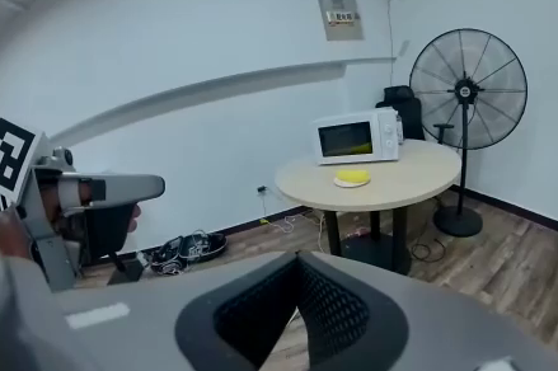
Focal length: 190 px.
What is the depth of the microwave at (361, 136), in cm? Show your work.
Real size ≈ 43.9 cm
Edges: (314, 142), (400, 132)
Size in pixels = √((400 − 314)² + (142 − 132)²) = 87 px
Distance from the camera = focal length × real size / size in pixels = 190 × 43.9 / 87 = 95.9 cm
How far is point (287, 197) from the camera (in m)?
0.801
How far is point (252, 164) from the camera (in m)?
1.806
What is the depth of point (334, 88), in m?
1.888
